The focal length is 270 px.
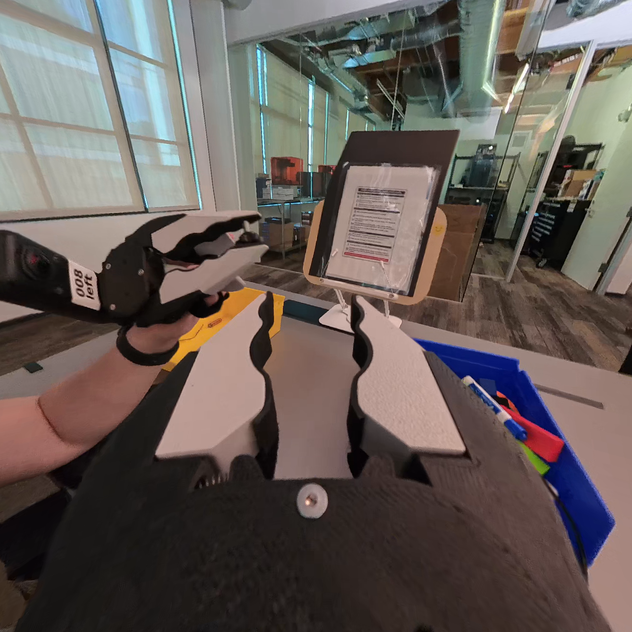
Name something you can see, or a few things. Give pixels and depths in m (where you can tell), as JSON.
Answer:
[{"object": "blue bin", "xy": [479, 366], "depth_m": 0.511}, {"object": "yellow sheet", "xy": [239, 307]}, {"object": "grey table", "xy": [307, 376], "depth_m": 0.576}, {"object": "document stand", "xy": [376, 222], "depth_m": 0.662}]

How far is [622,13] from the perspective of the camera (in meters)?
2.392

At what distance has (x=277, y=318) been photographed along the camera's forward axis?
0.702 metres

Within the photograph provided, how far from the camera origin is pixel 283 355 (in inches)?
25.31

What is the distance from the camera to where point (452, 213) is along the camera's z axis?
2555 mm

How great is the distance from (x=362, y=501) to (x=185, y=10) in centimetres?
433.4

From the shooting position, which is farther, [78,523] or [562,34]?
[562,34]

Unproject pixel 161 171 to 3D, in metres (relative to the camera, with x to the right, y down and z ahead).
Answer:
(-1.708, -1.599, 2.937)

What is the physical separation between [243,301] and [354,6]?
3.023 meters

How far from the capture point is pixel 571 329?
2.370 m

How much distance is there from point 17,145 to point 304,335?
2.848 m

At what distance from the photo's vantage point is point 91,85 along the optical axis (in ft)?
7.418

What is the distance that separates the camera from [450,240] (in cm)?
264.7

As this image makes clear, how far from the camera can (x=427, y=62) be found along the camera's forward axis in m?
4.540

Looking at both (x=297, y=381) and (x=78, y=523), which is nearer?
(x=78, y=523)

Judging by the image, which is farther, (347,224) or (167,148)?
(167,148)

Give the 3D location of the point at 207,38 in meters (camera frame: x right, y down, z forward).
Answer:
(-1.128, -2.898, 2.767)

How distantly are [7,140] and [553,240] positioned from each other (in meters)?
6.283
